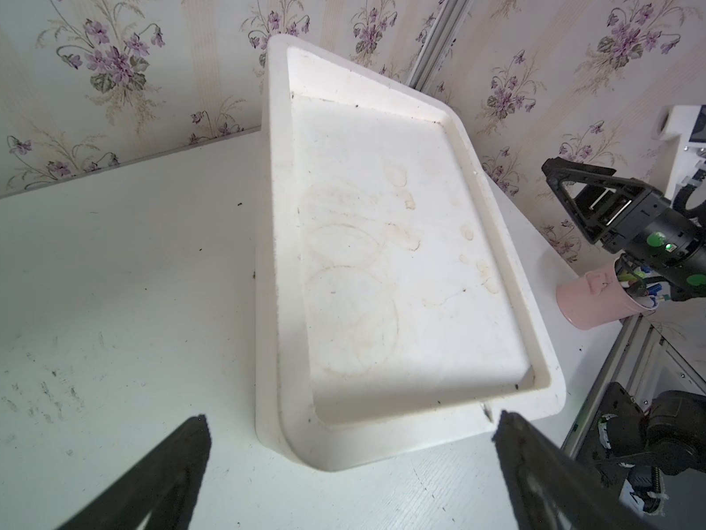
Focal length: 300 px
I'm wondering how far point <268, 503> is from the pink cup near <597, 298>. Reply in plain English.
About 23.8 inches.

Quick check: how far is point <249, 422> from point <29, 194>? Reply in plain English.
Roughly 15.4 inches in a straight line.

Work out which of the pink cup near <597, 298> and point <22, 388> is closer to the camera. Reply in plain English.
Should be point <22, 388>.

